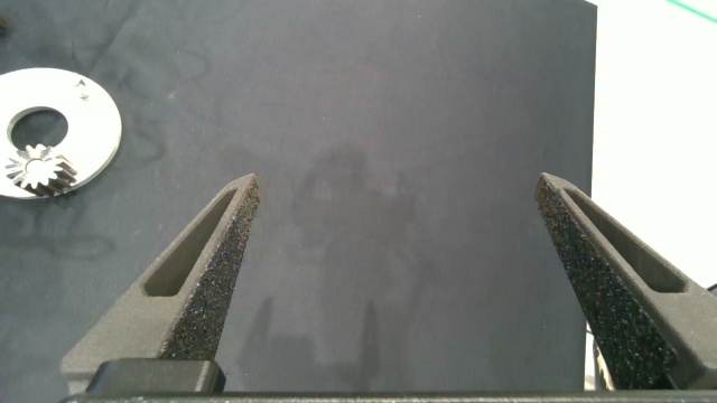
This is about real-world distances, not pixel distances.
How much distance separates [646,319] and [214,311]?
96mm

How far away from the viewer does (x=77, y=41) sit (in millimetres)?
391

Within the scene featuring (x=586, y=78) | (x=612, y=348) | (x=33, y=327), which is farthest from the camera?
(x=586, y=78)

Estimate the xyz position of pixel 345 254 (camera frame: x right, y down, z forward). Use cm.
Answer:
(-1.9, 5.5, 38.4)

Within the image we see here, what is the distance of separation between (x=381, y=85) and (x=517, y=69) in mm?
206

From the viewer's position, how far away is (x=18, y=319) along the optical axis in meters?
0.309

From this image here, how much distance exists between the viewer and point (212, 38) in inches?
16.76

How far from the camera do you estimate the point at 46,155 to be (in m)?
0.331

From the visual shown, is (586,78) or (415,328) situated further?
(586,78)

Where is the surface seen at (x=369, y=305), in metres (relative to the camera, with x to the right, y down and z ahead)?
(0.006, 0.106, 0.373)

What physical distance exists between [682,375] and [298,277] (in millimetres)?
329

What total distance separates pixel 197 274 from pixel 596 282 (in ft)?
0.317

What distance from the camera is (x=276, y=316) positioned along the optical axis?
35.2 cm

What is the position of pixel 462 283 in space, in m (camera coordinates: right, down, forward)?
(0.109, 0.090, 0.401)

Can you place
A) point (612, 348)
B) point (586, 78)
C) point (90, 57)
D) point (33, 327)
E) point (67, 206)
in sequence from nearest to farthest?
point (612, 348) < point (33, 327) < point (67, 206) < point (90, 57) < point (586, 78)

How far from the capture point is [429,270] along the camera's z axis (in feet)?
1.306

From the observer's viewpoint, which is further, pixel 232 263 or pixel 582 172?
pixel 582 172

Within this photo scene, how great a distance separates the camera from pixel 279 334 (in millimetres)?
348

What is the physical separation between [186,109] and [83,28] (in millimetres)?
146

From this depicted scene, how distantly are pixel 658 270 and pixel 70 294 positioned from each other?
41.2 centimetres

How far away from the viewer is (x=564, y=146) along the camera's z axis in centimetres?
48.8

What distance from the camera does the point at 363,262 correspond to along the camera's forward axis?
385 mm

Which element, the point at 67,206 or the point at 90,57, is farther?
the point at 90,57
